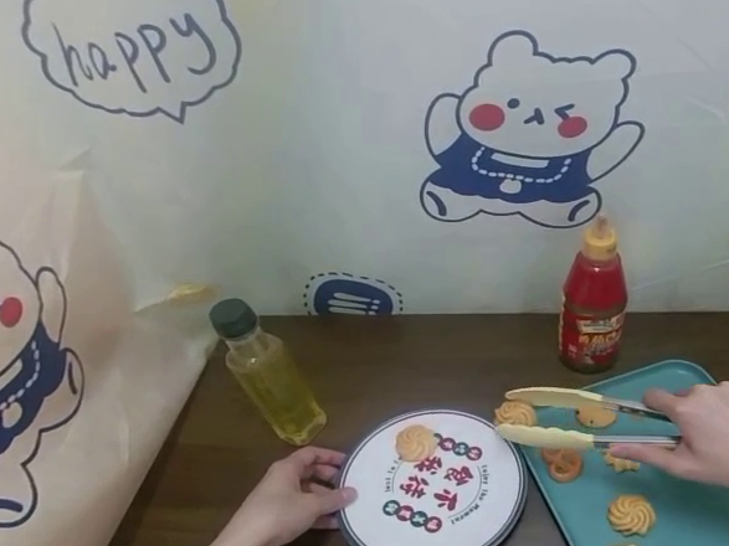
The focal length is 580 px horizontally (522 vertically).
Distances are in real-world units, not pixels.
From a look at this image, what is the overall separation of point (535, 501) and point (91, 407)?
0.413 meters

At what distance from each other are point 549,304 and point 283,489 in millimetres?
375

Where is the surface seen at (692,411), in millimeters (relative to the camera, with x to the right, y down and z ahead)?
(247, 116, 399)

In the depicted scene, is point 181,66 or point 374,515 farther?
point 374,515

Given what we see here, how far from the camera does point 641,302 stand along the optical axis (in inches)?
25.22

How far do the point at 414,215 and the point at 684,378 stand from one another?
1.102 feet

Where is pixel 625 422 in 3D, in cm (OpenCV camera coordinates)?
(25.7, 16.4, 53.3)

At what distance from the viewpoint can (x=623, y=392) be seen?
1.796 feet

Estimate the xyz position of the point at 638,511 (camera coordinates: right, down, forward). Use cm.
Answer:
(23.6, 23.0, 45.9)

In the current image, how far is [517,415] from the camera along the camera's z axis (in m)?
0.527

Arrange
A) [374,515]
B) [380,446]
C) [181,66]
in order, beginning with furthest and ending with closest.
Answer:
[380,446]
[374,515]
[181,66]

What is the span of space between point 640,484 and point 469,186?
348 millimetres

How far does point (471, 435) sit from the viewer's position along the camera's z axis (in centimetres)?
57.2

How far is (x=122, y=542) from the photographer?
577 millimetres

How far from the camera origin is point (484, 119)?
1.620ft

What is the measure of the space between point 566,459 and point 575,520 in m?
0.064

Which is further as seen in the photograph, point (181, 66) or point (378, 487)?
point (378, 487)

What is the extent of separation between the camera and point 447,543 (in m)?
0.491

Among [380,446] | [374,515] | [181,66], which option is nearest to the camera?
[181,66]

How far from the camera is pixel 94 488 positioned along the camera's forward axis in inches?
20.60

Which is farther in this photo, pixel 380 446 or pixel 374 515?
pixel 380 446

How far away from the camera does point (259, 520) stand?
0.458 meters

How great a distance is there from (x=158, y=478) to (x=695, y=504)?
527 millimetres
